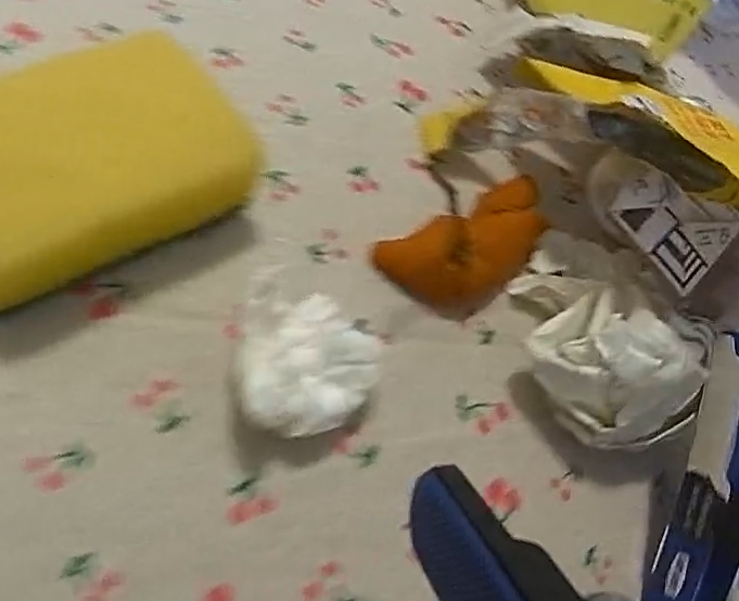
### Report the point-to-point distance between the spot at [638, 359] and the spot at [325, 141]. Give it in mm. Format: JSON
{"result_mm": 126}

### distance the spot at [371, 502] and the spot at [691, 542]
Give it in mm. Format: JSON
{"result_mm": 103}

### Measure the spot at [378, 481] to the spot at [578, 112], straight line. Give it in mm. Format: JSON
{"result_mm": 131}

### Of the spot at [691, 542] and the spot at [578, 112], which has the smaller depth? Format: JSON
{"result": "spot at [691, 542]"}

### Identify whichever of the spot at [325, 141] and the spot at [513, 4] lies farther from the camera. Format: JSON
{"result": "spot at [513, 4]"}

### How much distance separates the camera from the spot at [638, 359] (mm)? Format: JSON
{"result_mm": 185}

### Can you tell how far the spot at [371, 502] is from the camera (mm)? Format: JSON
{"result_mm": 173}

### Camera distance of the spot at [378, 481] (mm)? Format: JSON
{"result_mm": 177}

